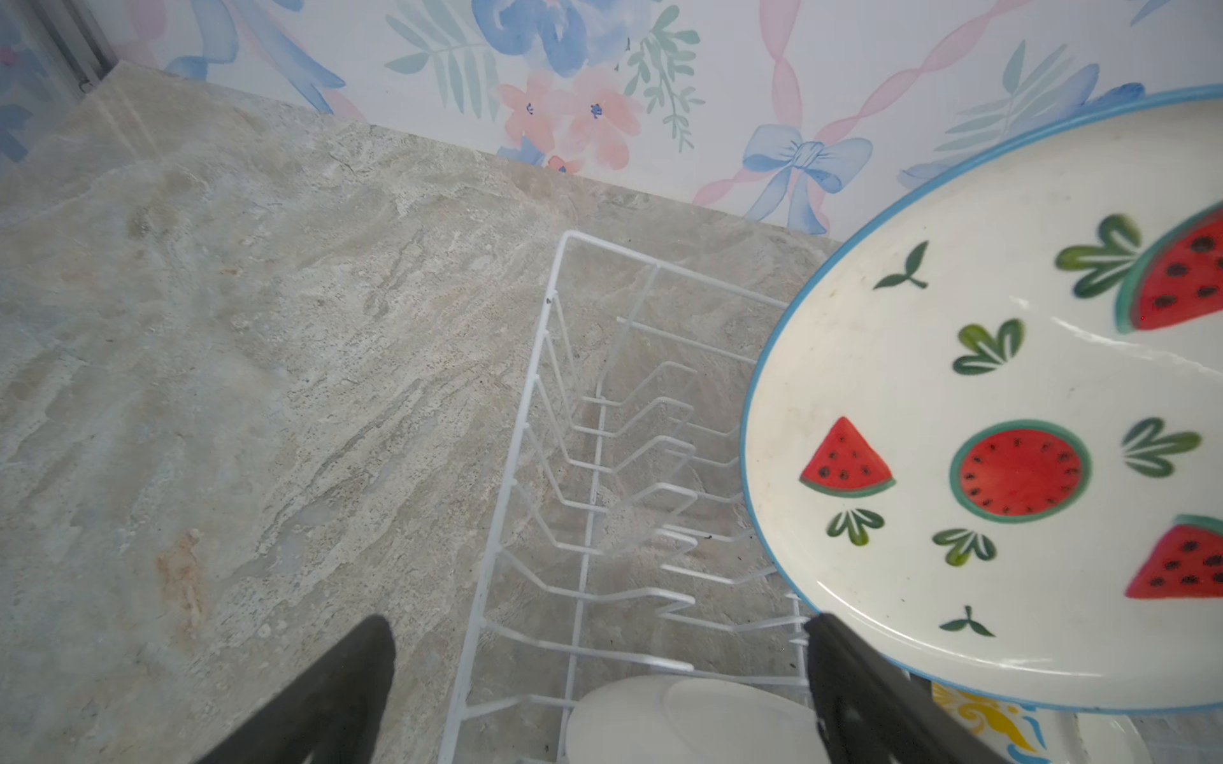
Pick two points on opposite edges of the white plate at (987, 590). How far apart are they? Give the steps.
Physical size ≈ 19.8 cm
Edge pixels: (982, 156), (982, 692)
Apparent size = 692 - 156 = 536 px
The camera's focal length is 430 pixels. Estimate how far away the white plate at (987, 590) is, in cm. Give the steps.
Depth = focal length × physical size / apparent size = 430 × 19.8 / 536 = 15.9 cm
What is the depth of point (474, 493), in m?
0.287
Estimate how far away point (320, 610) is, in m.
0.234
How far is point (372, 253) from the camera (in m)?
0.354
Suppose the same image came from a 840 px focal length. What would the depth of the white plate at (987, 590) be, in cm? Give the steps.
Depth = focal length × physical size / apparent size = 840 × 19.8 / 536 = 31.0 cm
